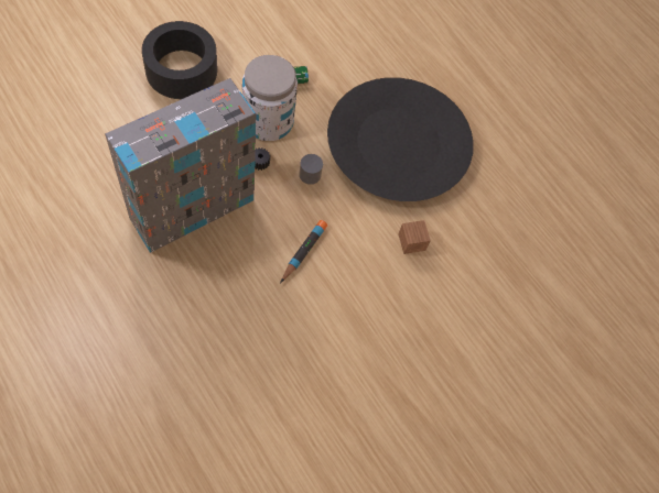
lens-to-pixel (640,222) distance	1.127 meters
distance from camera to the plate at (400,139)	1.144 meters
the jar at (271,95) depth	1.025 meters
